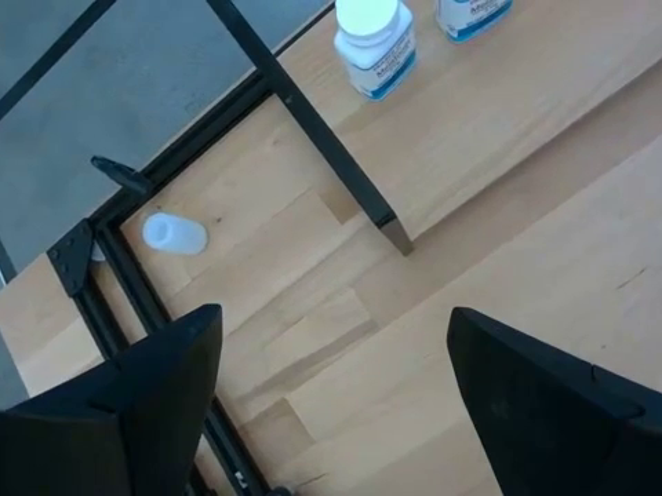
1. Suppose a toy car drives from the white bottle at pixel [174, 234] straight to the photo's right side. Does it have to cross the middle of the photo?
yes
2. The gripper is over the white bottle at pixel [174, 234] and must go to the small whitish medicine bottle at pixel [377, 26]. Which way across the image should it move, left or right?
right
